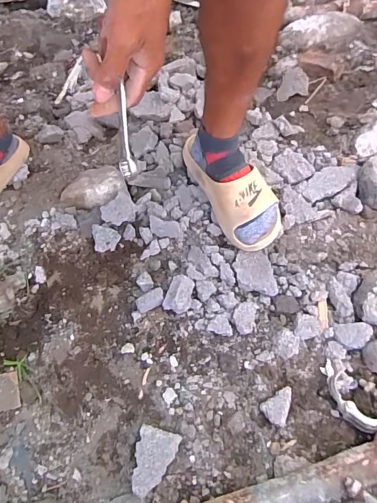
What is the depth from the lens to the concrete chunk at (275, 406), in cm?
61.4
